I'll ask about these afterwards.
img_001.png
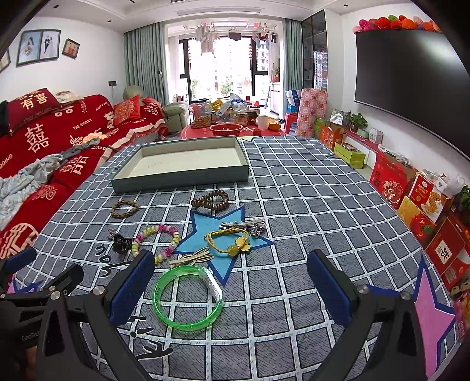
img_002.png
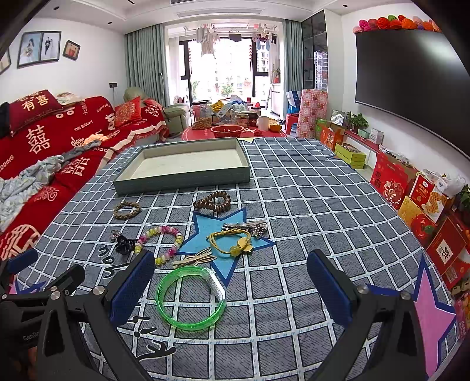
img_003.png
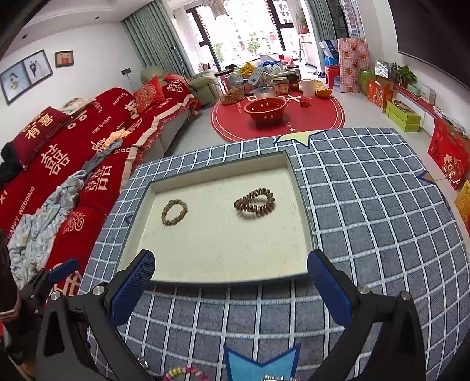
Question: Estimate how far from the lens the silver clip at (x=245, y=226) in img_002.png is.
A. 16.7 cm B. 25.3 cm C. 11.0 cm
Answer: B.

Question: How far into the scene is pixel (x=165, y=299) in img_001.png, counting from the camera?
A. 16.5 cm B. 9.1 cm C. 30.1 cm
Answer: A.

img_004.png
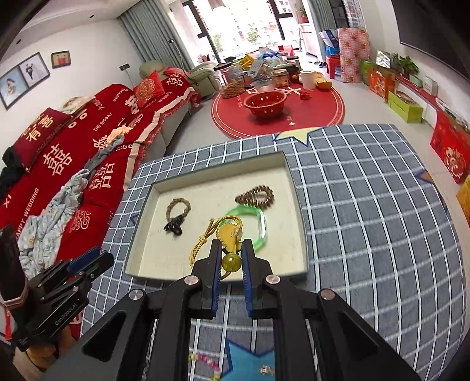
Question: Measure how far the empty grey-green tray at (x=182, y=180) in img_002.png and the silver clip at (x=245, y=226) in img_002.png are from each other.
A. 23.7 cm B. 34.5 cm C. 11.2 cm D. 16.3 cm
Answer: D.

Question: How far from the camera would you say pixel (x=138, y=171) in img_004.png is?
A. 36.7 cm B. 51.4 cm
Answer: B.

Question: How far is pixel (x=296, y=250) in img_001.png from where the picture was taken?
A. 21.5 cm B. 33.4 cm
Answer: A.

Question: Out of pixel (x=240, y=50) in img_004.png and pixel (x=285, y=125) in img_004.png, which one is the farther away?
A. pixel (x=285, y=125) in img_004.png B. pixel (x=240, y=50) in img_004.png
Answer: B.

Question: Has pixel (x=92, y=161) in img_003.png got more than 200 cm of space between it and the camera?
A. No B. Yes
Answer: A.

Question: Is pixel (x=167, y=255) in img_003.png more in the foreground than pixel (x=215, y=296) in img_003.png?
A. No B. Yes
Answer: A.

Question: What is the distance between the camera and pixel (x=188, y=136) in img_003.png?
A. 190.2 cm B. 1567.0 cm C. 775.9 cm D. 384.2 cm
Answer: A.

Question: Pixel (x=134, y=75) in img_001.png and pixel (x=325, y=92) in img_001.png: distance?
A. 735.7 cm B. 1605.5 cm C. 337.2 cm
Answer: C.

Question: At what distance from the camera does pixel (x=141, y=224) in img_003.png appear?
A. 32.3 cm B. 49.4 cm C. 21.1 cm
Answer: A.

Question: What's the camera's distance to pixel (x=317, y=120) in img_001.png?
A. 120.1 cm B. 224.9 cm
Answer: B.

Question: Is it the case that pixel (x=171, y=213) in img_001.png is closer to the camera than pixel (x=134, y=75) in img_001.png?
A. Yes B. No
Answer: A.

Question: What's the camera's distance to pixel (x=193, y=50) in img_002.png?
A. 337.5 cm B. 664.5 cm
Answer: A.

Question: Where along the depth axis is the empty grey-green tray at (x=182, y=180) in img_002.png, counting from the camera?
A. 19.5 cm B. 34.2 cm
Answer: B.

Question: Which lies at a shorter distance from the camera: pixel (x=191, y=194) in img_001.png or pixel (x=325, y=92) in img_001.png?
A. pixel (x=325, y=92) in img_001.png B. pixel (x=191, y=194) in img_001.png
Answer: B.

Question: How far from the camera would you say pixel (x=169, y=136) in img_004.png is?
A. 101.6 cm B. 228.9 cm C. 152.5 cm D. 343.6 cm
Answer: C.

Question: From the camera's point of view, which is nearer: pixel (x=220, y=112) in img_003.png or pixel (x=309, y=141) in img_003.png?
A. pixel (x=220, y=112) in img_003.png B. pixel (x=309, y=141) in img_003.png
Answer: B.

